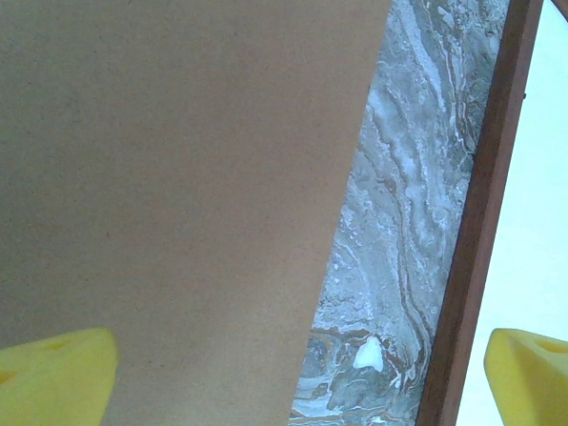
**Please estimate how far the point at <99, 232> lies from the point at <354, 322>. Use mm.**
Roughly 126 mm.

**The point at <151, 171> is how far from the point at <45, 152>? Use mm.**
Roughly 33 mm.

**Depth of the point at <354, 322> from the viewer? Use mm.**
Roughly 190 mm.

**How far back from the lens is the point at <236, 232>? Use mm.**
Roughly 157 mm.

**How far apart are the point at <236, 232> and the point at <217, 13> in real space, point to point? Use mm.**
Roughly 89 mm.

